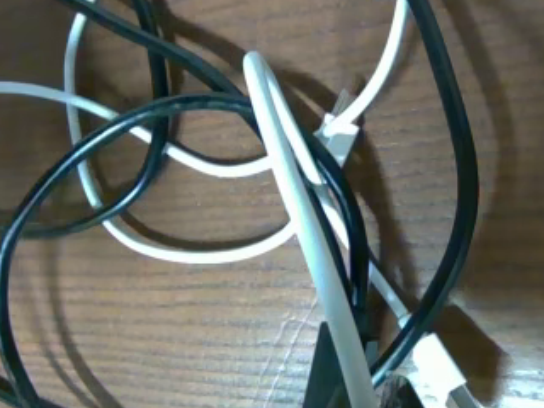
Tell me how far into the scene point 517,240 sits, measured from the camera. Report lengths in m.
The camera is 0.123m from point 517,240.
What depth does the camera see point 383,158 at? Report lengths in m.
Estimated at 0.139m.
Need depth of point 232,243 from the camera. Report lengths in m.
I'd say 0.159m.
